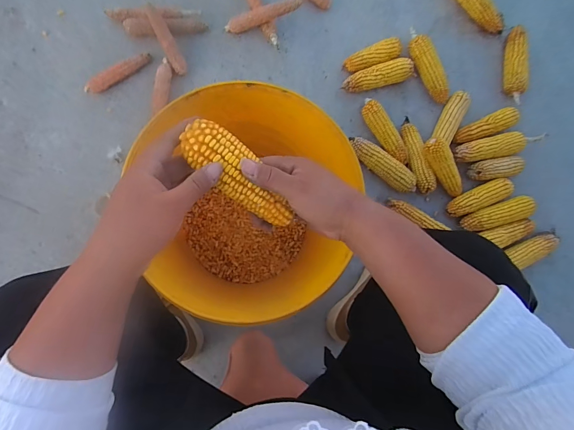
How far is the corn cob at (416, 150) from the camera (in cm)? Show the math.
Endpoints: (405, 117), (430, 192)
Real size: about 17.9 cm
Apparent size = sqrt((430 - 405)^2 + (192 - 117)^2) = 79 px
Focal length: about 340 px
Depth = focal length * real size / apparent size = 340 * 17.9 / 79 = 77.0 cm
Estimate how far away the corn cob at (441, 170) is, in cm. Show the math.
Endpoints: (432, 139), (456, 196)
Real size: about 13.9 cm
Apparent size = sqrt((456 - 432)^2 + (196 - 139)^2) = 62 px
Depth = focal length * real size / apparent size = 340 * 13.9 / 62 = 76.2 cm
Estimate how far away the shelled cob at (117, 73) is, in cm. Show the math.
Endpoints: (85, 91), (150, 54)
Real size: about 16.1 cm
Apparent size = sqrt((150 - 85)^2 + (91 - 54)^2) = 75 px
Depth = focal length * real size / apparent size = 340 * 16.1 / 75 = 73.0 cm
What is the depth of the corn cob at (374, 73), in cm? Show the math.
Endpoints: (341, 88), (414, 65)
Real size: about 17.6 cm
Apparent size = sqrt((414 - 341)^2 + (88 - 65)^2) = 77 px
Depth = focal length * real size / apparent size = 340 * 17.6 / 77 = 77.7 cm
